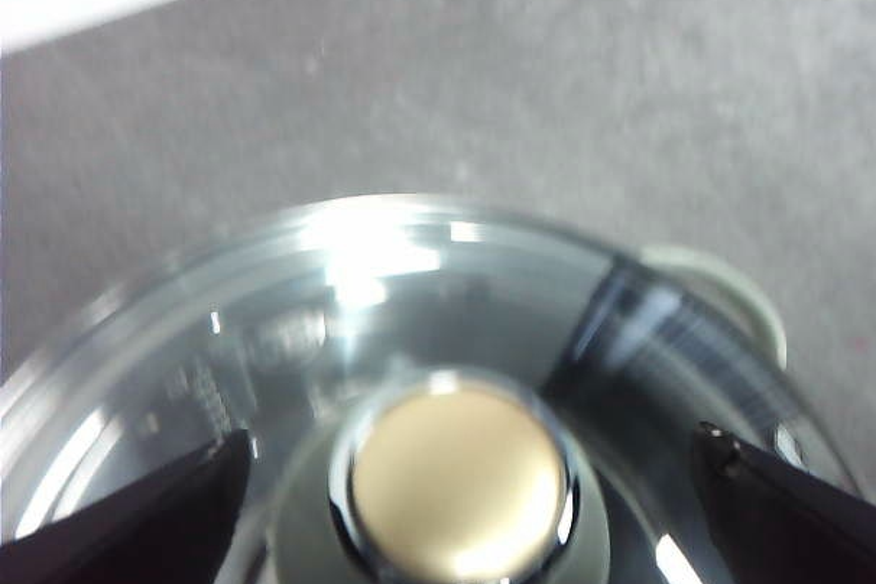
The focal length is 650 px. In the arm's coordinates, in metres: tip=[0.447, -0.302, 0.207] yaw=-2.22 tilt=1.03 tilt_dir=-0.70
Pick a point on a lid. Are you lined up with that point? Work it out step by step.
Lid: pixel (275, 331)
Going straight down, the gripper lands at: (472, 447)
Error right in the image ≈ -0.060 m
Error up in the image ≈ 0.070 m
Image right, in the arm's axes = (cos(yaw), sin(yaw)) = (cos(-2.22), sin(-2.22)) = (-0.605, -0.797)
Image up, in the arm's axes = (-sin(yaw), cos(yaw)) = (0.797, -0.605)
Move = error right × image right + error up × image up = -0.060 × (-0.605, -0.797) + 0.070 × (0.797, -0.605) = (0.092, 0.005) m
New position = tip + move = (0.447, -0.302) + (0.092, 0.005) = (0.539, -0.297) m
Distance to move = √(0.092² + 0.005²) = 0.092 m
Lined up (within 0.02 m)? 0.092 ≥ 0.02, so no
